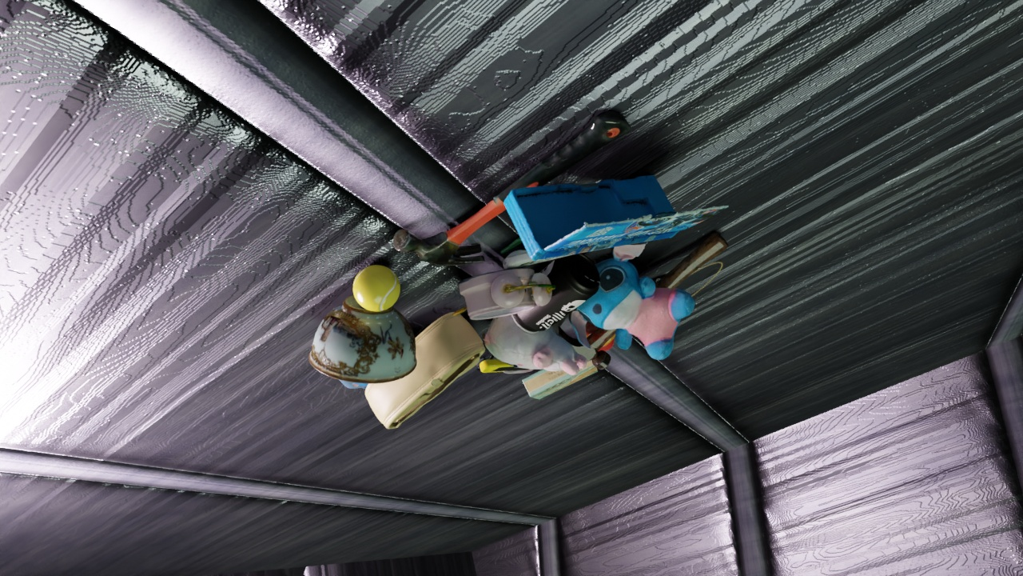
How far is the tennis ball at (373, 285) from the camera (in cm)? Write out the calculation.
Edges: (352, 289), (401, 289)
True span ≈ 6.8 cm
Span in the image = 401 − 352 = 49 px
Focal length ≈ 730 px
Distance from the camera = focal length × true span ÷ span in the image = 730 × 6.8 ÷ 49 = 101.3 cm
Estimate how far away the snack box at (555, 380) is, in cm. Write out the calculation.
Edges: (526, 391), (591, 360)
True span ≈ 14.7 cm
Span in the image = √((591 − 526)² + (391 − 360)²) = 72 px
Distance from the camera = focal length × true span ÷ span in the image = 730 × 14.7 ÷ 72 = 149.0 cm
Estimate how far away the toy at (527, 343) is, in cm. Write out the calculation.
Edges: (485, 334), (586, 365)
True span ≈ 18.0 cm
Span in the image = √((586 − 485)² + (365 − 334)²) = 106 px
Distance from the camera = focal length × true span ÷ span in the image = 730 × 18.0 ÷ 106 = 124.0 cm
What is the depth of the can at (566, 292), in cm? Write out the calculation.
Edges: (523, 329), (592, 260)
True span ≈ 15.5 cm
Span in the image = √((592 − 523)² + (329 − 260)²) = 98 px
Distance from the camera = focal length × true span ÷ span in the image = 730 × 15.5 ÷ 98 = 115.5 cm
